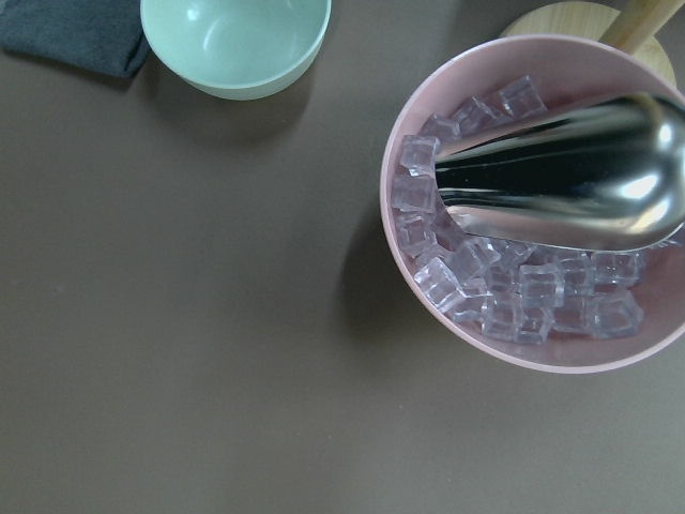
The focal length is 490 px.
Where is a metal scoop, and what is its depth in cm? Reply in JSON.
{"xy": [589, 179], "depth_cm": 27.2}
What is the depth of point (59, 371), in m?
0.357
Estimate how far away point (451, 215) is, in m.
0.299
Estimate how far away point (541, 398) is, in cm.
35.1
